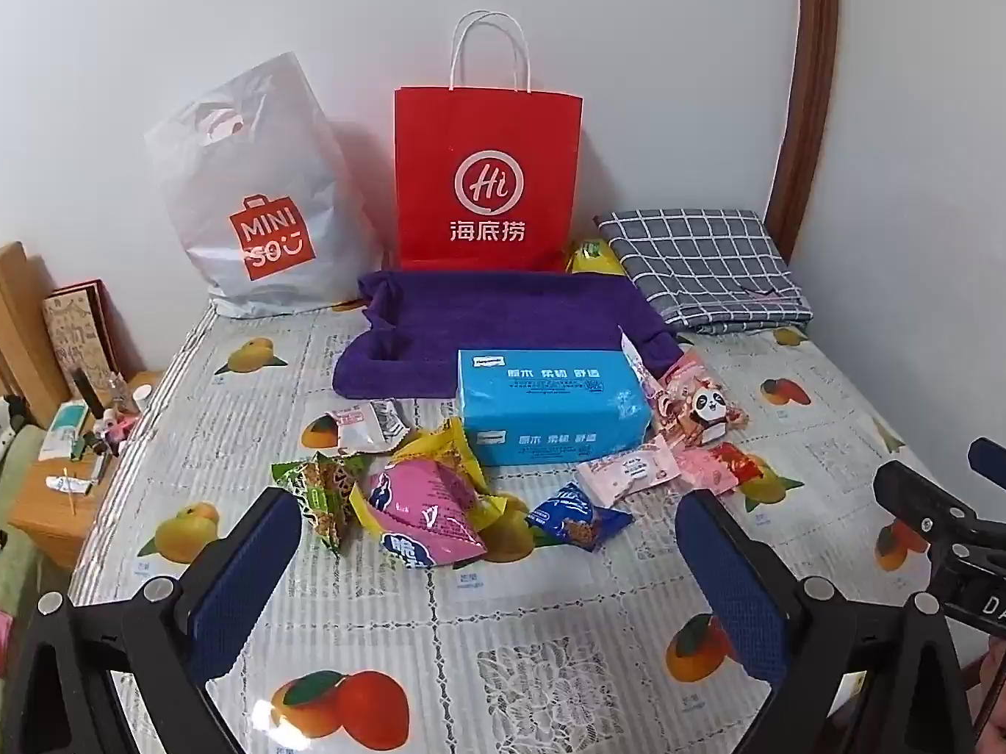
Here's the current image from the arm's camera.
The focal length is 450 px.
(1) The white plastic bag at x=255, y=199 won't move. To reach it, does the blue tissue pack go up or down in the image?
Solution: Up.
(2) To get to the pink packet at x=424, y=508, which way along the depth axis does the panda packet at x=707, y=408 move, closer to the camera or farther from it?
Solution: Closer.
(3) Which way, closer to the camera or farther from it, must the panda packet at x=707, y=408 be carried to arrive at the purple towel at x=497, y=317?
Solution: Farther.
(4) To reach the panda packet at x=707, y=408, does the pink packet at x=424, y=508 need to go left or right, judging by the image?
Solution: Right.
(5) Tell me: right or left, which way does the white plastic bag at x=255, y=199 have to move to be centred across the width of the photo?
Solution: Right.
